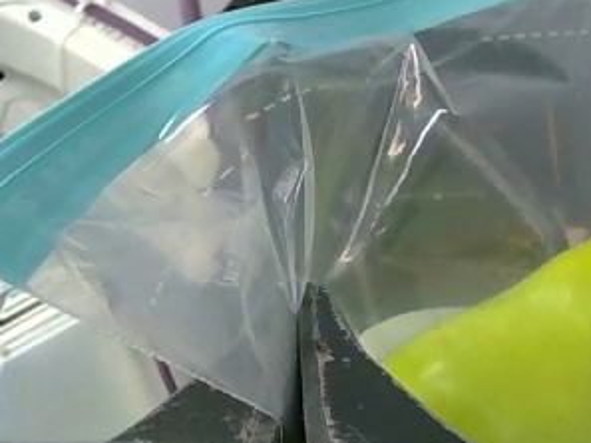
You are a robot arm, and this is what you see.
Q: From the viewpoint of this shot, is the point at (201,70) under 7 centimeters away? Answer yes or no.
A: no
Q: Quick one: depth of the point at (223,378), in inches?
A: 3.8 inches
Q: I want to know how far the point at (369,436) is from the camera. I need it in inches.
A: 3.2 inches
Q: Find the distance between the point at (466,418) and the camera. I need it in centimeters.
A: 15.4 centimeters
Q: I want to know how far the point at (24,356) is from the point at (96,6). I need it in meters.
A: 0.619 meters
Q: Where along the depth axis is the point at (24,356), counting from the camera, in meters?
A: 0.940 meters
